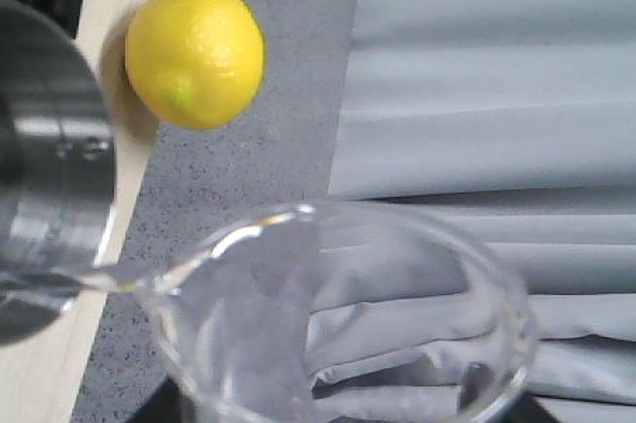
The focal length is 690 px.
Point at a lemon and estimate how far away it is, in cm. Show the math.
Location: (193, 37)
Edge pixels: (125, 55), (263, 55)
Size in pixels = 263 - 125 = 138 px
Actual size ≈ 6.4 cm
Depth = focal length × actual size / size in pixels = 690 × 6.4 / 138 = 32.0 cm
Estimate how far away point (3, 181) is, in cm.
12.2
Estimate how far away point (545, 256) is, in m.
0.596
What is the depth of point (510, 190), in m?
0.669
